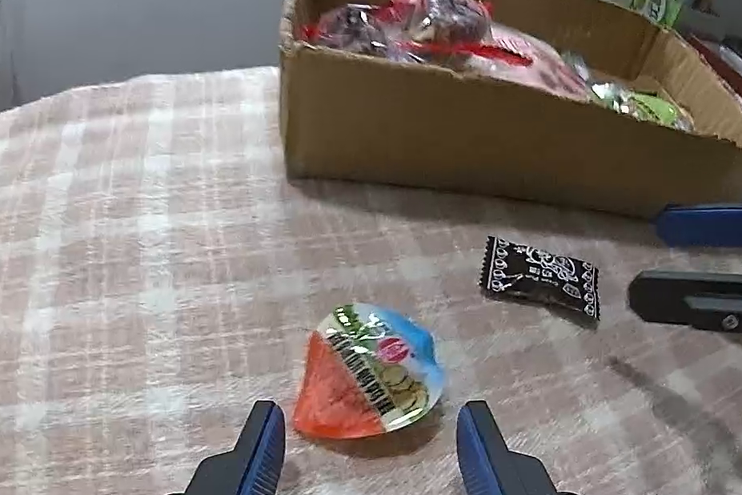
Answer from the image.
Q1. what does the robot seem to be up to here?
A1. it looks like it's picking up small wrapped snacks, maybe to sort them or put them in the box.

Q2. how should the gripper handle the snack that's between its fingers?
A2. close the fingers gently from both sides so the packet doesn't get crushed or burst.

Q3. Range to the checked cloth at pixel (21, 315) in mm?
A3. The checked cloth at pixel (21, 315) sits about 150 mm away.

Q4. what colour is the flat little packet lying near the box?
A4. it's black with white printing on it.

